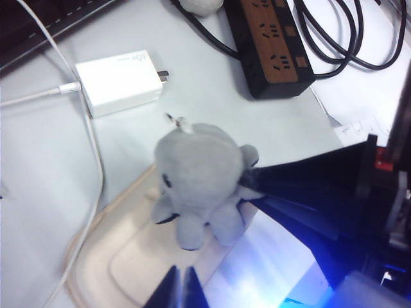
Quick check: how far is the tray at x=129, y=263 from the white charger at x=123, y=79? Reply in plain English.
0.160 m
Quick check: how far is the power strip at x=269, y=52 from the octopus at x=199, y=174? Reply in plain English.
0.210 m
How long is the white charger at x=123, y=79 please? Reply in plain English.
Approximately 0.068 m.
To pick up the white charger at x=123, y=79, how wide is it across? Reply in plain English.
I'd say 0.048 m.
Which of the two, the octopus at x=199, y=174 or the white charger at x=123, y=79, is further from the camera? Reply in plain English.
Looks like the white charger.
